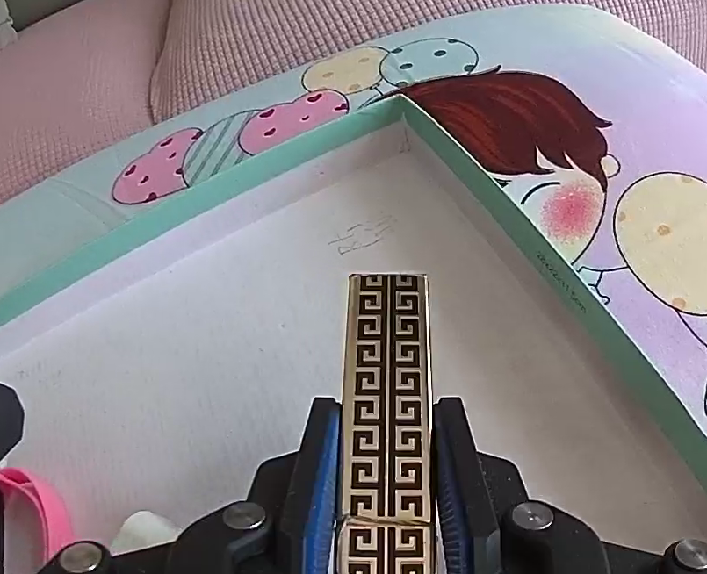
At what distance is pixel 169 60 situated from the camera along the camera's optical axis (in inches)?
17.93

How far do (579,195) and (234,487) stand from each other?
170 millimetres

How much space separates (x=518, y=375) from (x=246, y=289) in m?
0.113

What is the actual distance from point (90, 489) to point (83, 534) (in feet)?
0.060

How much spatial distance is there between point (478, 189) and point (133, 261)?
152 millimetres

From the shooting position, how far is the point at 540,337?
0.175 metres

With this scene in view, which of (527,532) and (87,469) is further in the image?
(87,469)

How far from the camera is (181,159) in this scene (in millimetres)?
293

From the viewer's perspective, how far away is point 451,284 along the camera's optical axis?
0.647ft

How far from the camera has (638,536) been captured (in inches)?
5.08

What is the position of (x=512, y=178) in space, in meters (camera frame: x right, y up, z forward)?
(0.066, 0.045, 0.217)

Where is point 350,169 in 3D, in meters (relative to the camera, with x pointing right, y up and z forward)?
(-0.001, 0.053, 0.240)

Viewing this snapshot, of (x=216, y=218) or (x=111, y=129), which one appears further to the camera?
(x=111, y=129)

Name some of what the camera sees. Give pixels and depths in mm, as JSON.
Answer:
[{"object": "tray", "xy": [545, 355], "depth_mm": 171}]

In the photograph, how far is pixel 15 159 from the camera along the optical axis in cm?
39.1

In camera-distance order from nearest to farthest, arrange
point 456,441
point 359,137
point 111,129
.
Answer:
point 456,441, point 359,137, point 111,129

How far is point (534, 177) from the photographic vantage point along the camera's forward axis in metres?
0.214

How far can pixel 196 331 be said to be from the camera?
213 millimetres
